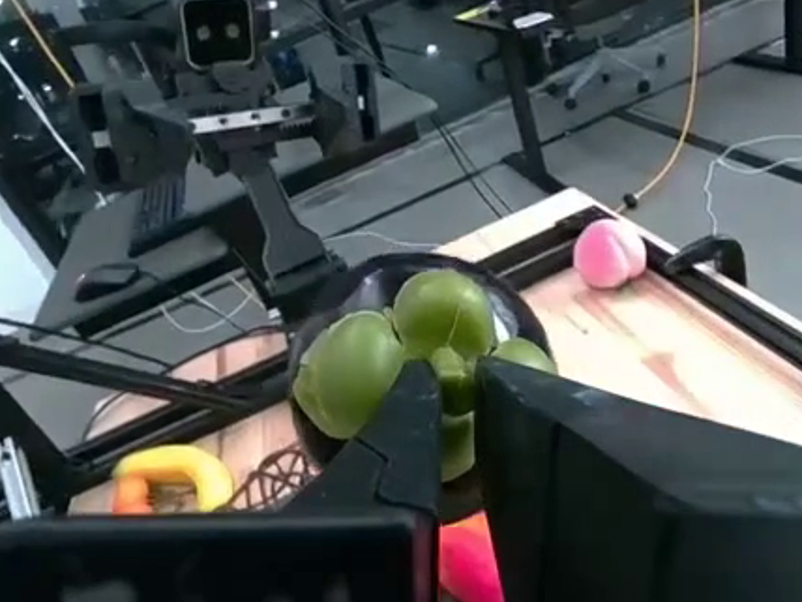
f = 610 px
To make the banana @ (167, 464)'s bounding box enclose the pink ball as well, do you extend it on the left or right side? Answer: right
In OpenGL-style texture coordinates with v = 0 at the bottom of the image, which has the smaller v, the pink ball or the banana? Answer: the banana
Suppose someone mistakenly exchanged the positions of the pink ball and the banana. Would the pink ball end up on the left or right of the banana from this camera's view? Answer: left
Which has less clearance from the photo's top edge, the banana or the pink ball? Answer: the pink ball
